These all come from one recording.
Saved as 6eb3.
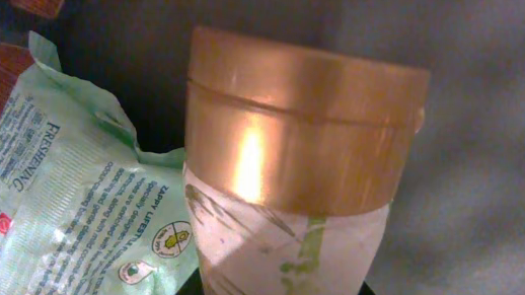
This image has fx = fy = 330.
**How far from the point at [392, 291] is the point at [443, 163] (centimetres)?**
4.4

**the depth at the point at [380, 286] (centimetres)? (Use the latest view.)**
10.4

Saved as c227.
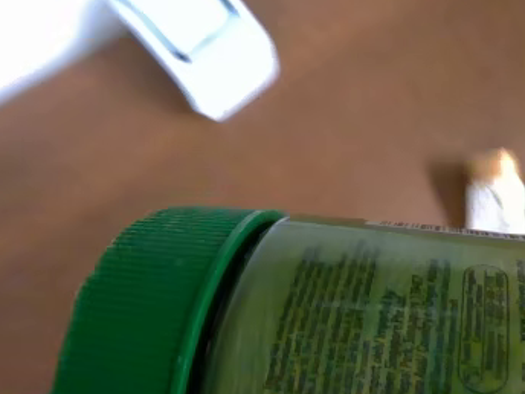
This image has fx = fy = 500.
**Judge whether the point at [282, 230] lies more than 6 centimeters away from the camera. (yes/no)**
Yes

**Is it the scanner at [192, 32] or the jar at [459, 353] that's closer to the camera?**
jar

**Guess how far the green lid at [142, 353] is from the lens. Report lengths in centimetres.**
7.1

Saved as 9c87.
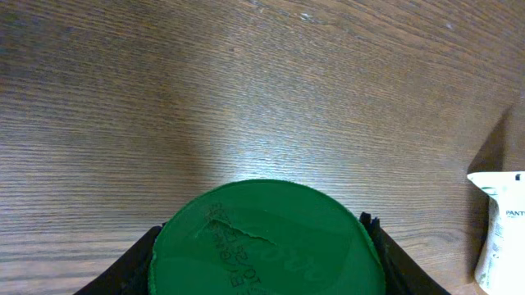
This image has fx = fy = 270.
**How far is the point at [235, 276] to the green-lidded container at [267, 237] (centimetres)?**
1.3

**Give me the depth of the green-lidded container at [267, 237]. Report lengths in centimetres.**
7.3

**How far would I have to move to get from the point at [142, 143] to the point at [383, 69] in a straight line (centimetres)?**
16.2

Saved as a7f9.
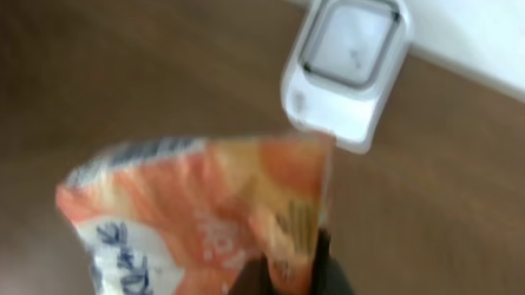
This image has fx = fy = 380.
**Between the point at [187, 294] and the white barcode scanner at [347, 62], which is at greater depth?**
white barcode scanner at [347, 62]

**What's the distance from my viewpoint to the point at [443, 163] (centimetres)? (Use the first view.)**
9.3

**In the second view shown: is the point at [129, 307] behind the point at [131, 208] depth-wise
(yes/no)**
No

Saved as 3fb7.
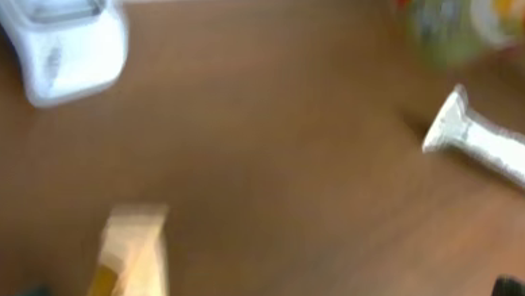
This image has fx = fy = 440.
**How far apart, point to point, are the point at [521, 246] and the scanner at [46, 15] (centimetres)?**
52.5

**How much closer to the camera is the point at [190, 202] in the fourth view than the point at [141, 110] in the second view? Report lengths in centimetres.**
41.3

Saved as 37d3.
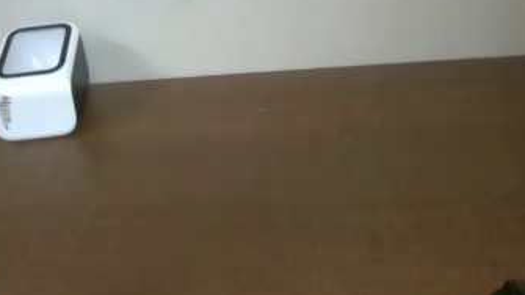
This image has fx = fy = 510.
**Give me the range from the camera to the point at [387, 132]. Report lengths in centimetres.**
49.0

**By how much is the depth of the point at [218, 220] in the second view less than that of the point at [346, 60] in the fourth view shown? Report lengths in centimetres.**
25.1

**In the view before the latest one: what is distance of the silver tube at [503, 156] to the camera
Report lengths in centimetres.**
53.0

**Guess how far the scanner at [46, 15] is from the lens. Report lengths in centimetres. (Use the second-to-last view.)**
35.5

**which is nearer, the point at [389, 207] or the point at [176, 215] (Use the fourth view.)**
point at [176, 215]

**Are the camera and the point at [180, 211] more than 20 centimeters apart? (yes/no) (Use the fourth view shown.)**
No

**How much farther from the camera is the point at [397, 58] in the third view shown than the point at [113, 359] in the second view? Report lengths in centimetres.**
11.3

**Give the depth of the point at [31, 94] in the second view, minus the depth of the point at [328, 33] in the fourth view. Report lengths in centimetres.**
19.8

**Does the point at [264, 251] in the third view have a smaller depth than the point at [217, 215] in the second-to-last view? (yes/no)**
Yes

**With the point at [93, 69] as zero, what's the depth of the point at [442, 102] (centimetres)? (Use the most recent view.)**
-9.6

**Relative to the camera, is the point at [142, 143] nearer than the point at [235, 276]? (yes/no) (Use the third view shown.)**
No

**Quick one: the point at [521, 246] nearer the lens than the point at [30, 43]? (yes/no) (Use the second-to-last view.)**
No

